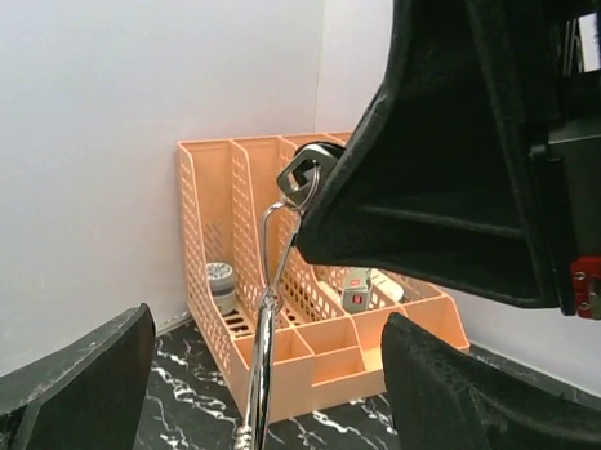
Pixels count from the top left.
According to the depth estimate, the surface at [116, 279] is 72cm from the camera.
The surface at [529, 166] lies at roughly 10cm from the camera.
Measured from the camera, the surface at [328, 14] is 88cm away.
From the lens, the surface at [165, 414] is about 60cm away.
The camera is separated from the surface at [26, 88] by 58cm.
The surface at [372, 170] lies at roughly 13cm from the camera.
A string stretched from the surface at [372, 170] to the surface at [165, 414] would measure 56cm.
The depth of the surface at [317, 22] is 88cm.
